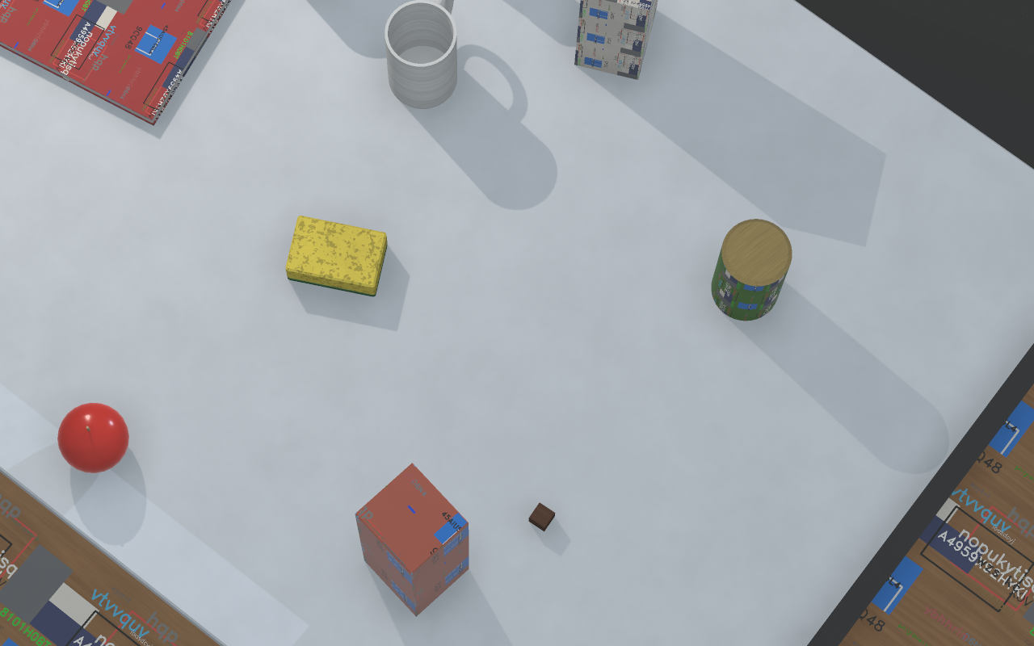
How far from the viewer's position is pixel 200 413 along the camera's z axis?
254.0 centimetres

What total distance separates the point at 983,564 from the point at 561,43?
893 mm

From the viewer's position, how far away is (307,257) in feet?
8.370

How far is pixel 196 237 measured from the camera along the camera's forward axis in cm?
259.0

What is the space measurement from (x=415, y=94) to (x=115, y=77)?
0.980 feet

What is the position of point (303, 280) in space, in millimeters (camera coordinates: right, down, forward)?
(-207, -41, 2570)

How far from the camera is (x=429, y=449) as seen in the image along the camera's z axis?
2.533m

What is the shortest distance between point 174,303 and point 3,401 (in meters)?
0.189

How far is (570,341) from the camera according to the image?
2566mm

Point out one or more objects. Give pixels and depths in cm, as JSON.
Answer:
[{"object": "can", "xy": [750, 269], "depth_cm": 246.1}, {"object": "sponge", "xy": [336, 256], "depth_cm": 255.2}]

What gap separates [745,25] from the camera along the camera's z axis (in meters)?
2.663

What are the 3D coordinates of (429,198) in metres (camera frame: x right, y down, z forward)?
(-0.086, -0.123, 2.605)

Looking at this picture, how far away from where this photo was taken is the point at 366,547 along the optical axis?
2.410 metres

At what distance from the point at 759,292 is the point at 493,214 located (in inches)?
11.38

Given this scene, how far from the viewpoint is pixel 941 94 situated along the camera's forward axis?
2.946 meters
